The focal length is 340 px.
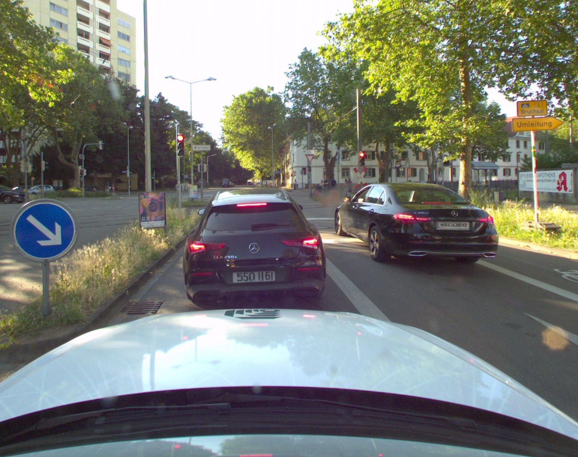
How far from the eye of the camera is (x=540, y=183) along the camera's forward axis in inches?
894

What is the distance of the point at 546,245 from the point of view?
825cm

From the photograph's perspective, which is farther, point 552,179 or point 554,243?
point 552,179

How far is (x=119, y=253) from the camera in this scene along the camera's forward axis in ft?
18.6

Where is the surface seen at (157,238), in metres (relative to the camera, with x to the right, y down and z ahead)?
(-3.06, 0.24, 7.58)

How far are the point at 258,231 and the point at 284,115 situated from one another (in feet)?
154

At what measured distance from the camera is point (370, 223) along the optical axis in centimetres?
689

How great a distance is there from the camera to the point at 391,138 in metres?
35.4

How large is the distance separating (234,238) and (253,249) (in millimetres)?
230

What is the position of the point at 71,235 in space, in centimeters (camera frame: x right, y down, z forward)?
(-240, 8, 348)

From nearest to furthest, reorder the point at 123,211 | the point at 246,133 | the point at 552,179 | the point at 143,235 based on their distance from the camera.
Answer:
the point at 143,235
the point at 123,211
the point at 552,179
the point at 246,133

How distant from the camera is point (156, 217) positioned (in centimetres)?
818

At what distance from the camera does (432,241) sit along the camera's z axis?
572 cm

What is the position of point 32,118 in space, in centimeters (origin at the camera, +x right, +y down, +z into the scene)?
(-2710, -1126, 3140)

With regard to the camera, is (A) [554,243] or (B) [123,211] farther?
(B) [123,211]

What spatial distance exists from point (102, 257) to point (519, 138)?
8920 centimetres

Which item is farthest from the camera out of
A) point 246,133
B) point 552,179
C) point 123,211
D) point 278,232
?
point 246,133

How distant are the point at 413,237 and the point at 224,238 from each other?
3.28 meters

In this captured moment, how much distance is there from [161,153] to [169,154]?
11.4 feet

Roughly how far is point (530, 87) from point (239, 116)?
51126 mm

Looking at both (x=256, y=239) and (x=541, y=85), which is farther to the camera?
(x=541, y=85)

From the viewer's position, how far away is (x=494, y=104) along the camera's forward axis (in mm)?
52147

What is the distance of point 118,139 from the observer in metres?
49.8
